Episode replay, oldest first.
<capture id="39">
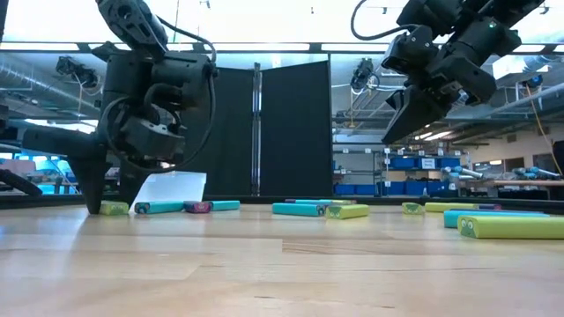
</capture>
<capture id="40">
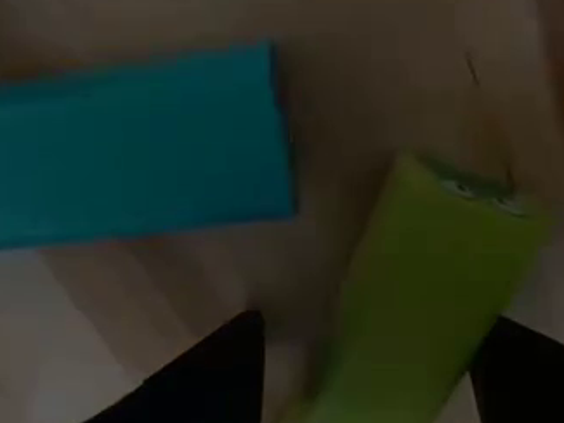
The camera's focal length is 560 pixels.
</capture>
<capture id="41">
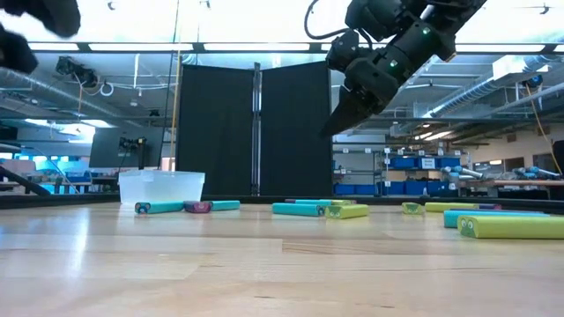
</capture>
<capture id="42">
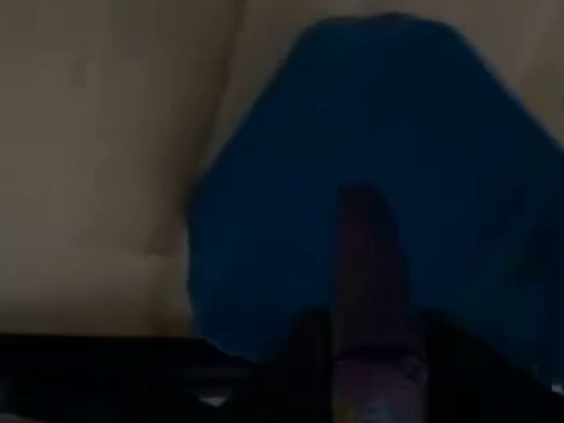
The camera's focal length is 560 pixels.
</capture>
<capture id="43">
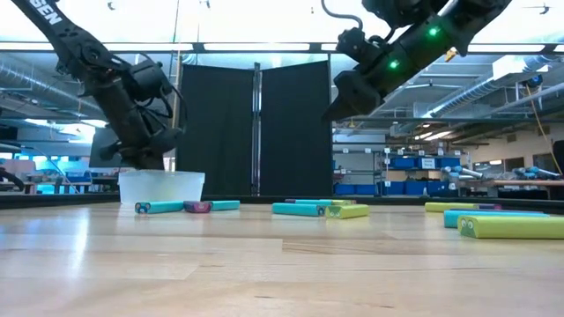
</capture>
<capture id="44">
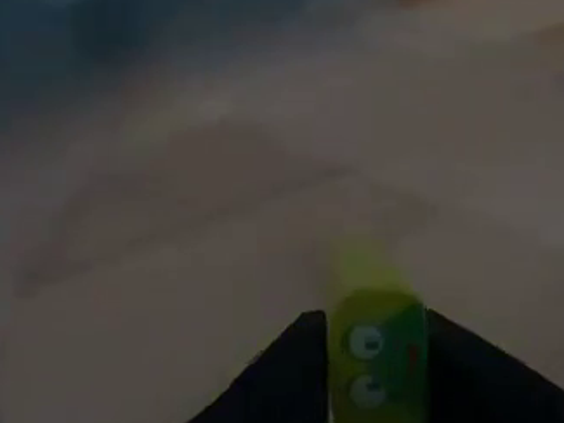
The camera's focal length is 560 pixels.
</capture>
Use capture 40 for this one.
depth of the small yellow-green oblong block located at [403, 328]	85 millimetres.
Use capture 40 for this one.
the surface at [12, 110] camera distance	70 millimetres.
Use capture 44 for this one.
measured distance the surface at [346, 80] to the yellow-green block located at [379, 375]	131 millimetres.
